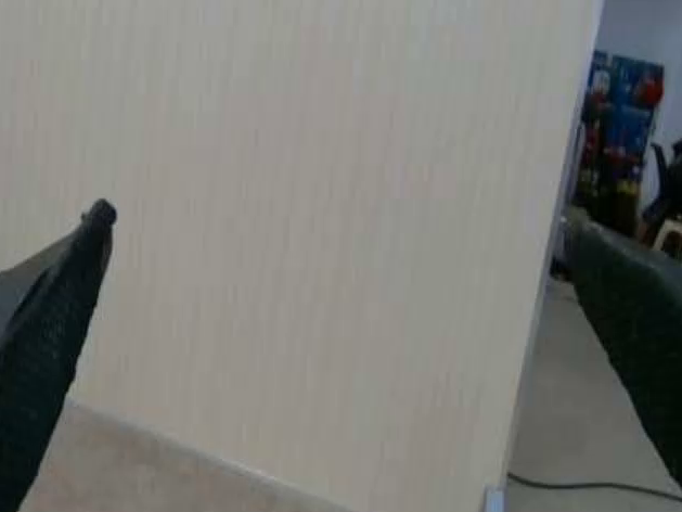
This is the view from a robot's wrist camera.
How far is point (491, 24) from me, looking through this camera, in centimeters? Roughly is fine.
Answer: 82
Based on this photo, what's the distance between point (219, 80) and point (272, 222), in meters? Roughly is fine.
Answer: 0.20
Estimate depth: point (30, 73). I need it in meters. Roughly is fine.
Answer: 0.92
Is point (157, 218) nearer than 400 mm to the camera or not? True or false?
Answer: false
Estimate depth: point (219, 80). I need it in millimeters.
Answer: 879
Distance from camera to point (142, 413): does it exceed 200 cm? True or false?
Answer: false
